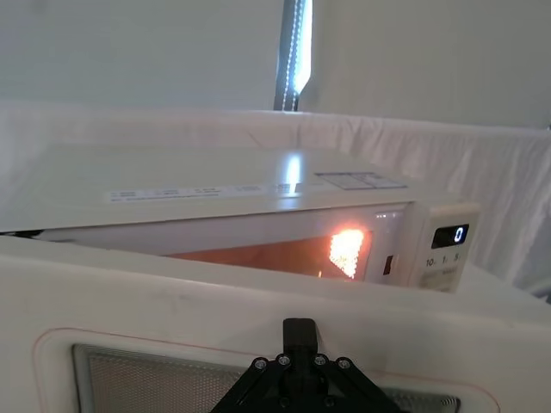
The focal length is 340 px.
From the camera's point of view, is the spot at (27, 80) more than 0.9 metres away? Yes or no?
no
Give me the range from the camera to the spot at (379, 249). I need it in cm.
Roughly 35.0 centimetres from the viewpoint.
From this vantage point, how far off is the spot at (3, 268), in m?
Roughly 0.168 metres.
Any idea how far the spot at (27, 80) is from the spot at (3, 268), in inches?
The distance is about 24.1 inches.
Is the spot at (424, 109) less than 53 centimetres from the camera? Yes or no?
no
